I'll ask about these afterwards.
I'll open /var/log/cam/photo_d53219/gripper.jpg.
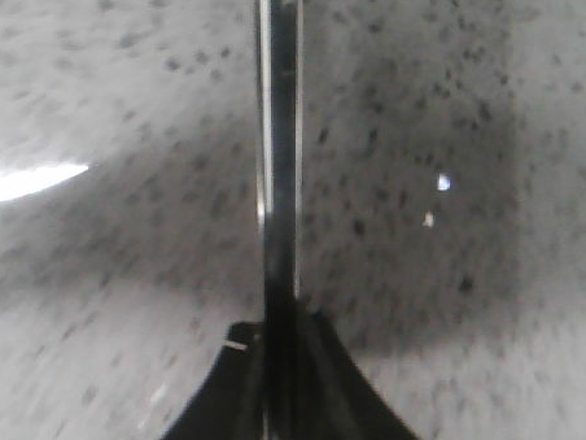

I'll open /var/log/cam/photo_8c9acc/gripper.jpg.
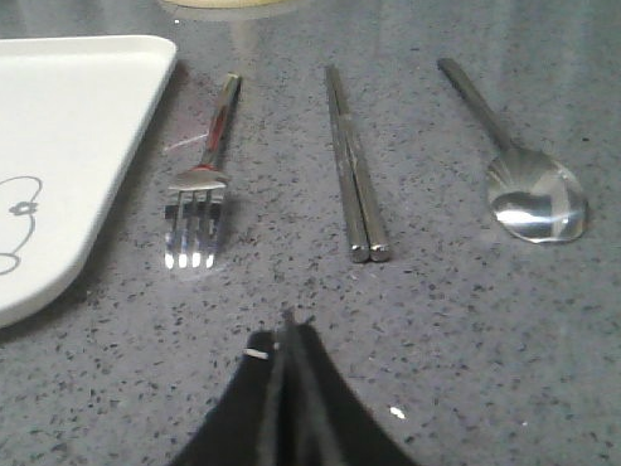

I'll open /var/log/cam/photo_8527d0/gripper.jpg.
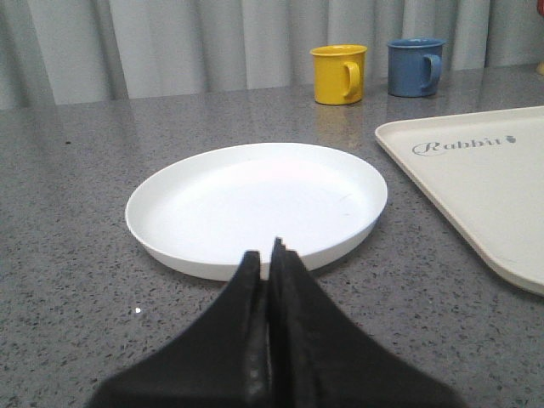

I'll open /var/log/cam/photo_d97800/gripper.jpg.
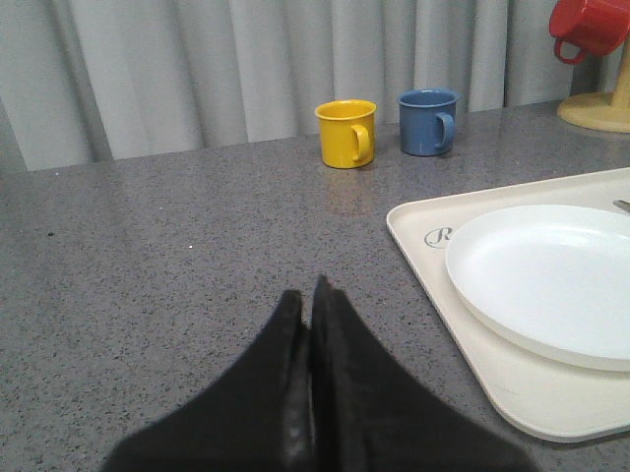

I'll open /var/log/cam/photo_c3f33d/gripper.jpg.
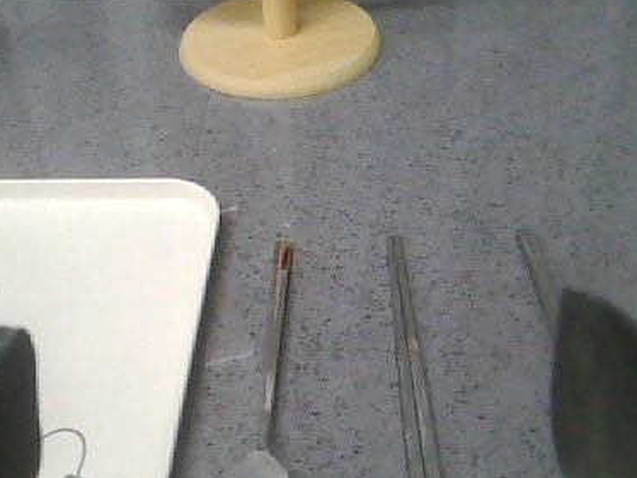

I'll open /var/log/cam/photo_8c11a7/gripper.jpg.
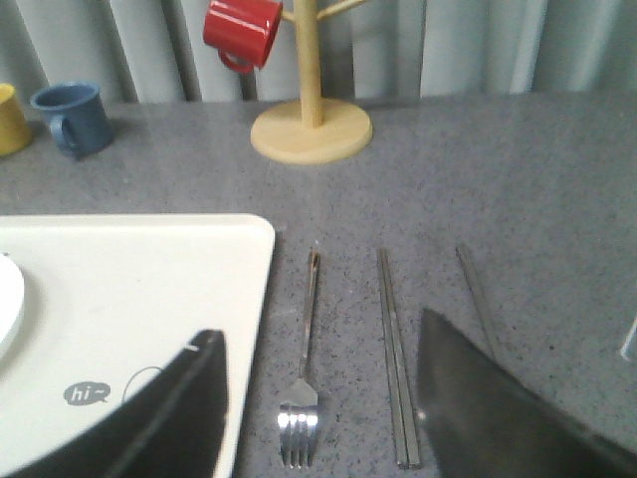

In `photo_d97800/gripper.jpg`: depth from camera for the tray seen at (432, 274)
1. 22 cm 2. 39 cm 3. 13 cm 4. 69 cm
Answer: 2.
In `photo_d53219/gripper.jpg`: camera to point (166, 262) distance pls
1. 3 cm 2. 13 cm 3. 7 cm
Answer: 2.
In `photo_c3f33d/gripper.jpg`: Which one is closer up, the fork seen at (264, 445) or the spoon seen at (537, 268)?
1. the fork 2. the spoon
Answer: 1.
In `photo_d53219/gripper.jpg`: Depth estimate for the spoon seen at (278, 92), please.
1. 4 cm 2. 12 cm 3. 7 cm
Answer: 2.
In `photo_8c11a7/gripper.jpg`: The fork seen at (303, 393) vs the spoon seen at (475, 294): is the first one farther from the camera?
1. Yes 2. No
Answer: 2.
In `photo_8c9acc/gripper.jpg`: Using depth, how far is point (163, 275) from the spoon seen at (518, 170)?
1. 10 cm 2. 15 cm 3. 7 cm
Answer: 2.
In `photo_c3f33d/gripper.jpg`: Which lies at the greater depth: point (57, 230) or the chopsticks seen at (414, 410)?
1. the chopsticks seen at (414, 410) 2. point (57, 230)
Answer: 2.
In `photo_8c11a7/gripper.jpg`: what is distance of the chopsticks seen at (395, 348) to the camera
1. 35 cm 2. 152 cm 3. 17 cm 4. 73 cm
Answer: 1.
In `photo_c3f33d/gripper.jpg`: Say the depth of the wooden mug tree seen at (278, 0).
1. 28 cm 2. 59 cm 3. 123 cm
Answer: 2.
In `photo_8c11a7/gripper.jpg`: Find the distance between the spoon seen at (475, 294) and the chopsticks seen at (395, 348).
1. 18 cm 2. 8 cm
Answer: 2.
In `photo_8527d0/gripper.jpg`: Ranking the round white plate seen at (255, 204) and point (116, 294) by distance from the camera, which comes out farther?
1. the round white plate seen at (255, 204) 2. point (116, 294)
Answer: 1.
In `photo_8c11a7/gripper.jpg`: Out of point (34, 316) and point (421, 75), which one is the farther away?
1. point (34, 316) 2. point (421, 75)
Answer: 2.
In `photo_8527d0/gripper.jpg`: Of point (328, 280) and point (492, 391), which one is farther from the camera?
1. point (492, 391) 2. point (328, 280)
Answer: 2.
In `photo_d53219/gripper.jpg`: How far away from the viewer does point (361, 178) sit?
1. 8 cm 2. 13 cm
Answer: 2.
